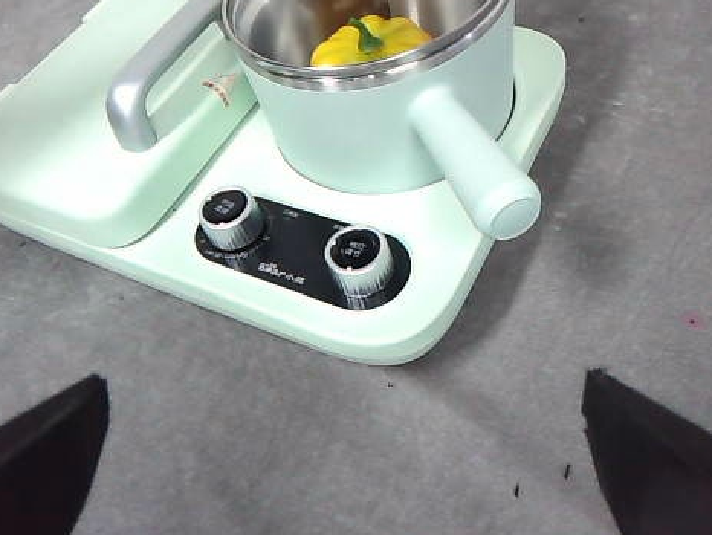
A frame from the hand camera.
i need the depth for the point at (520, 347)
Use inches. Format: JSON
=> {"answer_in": 15.1}
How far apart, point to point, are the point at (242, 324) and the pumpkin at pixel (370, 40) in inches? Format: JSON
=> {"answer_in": 7.4}
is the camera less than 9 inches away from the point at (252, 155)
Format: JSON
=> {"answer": false}
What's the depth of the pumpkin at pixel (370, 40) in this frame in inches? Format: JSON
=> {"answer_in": 15.2}
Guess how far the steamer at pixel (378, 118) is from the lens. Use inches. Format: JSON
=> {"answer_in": 13.6}
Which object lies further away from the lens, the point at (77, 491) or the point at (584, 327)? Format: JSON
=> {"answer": "point at (584, 327)"}
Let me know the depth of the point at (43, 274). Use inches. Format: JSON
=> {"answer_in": 19.2}
